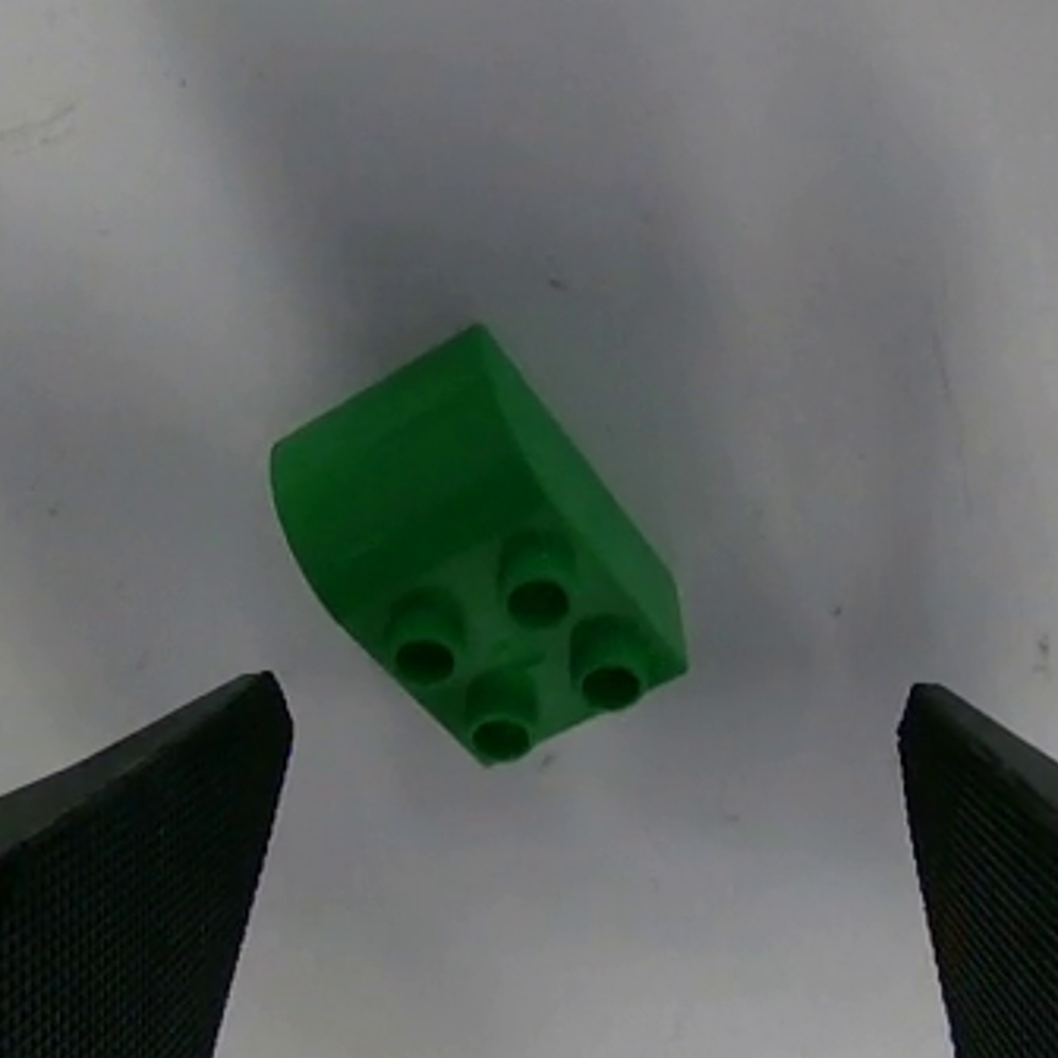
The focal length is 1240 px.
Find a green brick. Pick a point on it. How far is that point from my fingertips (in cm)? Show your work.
Where the fingertips would meet: pixel (585, 699), depth ≈ 14.9 cm
Green brick: pixel (467, 499), depth ≈ 13.8 cm
Ahead = object depth − fingertip depth = 13.8 − 14.9 = -1.1 cm
Right of the fingertips ≈ -1.3 cm
Down from the fingertips ≈ -2.4 cm
Total distance = √(ahead² + right² + down²) = √((-1.1)² + (-1.3)² + (-2.4)²) = 2.9 cm
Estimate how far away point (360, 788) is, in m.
0.19
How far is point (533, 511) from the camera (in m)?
0.14
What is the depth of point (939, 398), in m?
0.15
